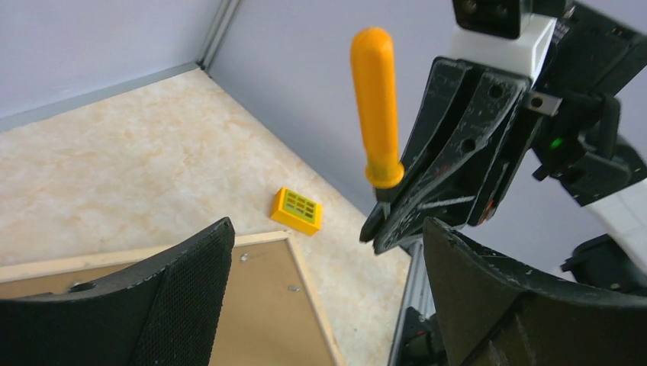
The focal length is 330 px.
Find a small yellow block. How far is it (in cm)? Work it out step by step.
Location: (296, 210)
Edges: (274, 201), (321, 222)
Size in pixels = √((321 − 274)² + (222 − 201)²) = 51 px
Real size ≈ 10.6 cm
Distance from the camera = focal length × real size ÷ size in pixels = 330 × 10.6 ÷ 51 = 68.6 cm
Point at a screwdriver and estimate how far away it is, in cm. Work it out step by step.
Location: (375, 107)
Edges: (360, 124), (397, 120)
Size in pixels = √((397 − 360)² + (124 − 120)²) = 37 px
Real size ≈ 1.5 cm
Distance from the camera = focal length × real size ÷ size in pixels = 330 × 1.5 ÷ 37 = 13.4 cm
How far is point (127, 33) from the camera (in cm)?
55.2
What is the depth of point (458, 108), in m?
0.200
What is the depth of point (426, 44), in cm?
65.3
